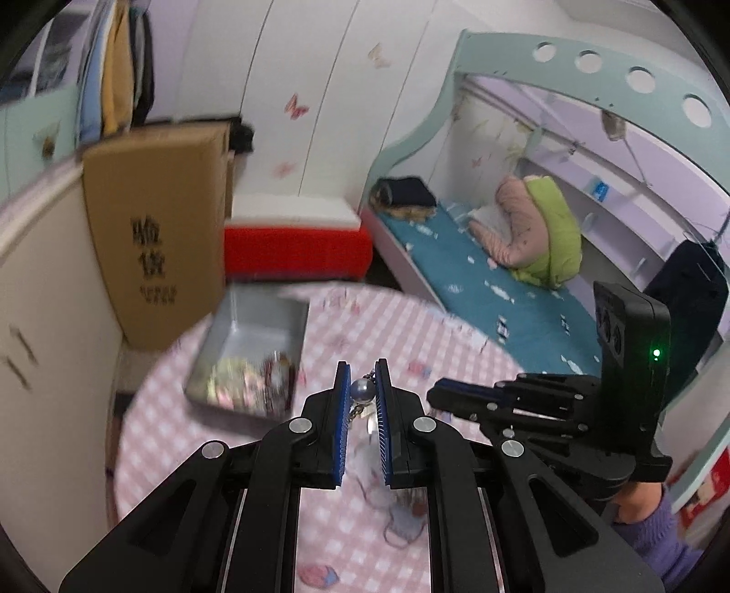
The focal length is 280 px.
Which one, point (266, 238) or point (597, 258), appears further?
point (597, 258)

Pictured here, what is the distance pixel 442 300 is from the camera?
102.6cm

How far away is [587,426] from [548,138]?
2.28 meters

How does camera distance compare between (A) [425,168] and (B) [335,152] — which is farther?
(A) [425,168]

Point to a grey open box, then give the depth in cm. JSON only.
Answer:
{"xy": [292, 326], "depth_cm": 33.5}

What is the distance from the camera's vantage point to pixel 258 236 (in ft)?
3.91

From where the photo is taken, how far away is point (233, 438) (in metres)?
0.23

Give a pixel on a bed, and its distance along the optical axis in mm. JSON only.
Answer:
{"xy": [502, 292], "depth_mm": 1194}

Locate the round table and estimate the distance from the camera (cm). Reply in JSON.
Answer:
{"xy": [456, 347], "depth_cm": 41.1}

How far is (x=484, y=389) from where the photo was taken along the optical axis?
0.18 m

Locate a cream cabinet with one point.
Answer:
(41, 319)

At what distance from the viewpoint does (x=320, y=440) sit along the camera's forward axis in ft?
0.25

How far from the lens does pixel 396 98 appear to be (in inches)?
48.15

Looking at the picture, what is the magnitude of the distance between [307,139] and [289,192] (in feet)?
1.05

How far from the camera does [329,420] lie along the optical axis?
0.278 ft

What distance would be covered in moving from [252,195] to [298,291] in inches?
46.89

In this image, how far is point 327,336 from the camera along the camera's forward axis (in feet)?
1.19

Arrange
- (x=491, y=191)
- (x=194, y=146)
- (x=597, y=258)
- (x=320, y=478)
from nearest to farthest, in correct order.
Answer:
1. (x=320, y=478)
2. (x=194, y=146)
3. (x=597, y=258)
4. (x=491, y=191)

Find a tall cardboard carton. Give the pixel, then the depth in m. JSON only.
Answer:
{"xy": [160, 219], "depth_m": 0.639}

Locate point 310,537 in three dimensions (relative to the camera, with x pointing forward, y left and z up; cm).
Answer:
(18.0, 4.3, -20.3)

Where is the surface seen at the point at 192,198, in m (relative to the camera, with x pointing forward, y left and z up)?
(0.642, 0.465, 0.292)

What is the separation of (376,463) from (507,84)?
204.3 centimetres

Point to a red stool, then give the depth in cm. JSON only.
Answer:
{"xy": [297, 251], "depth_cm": 132.3}
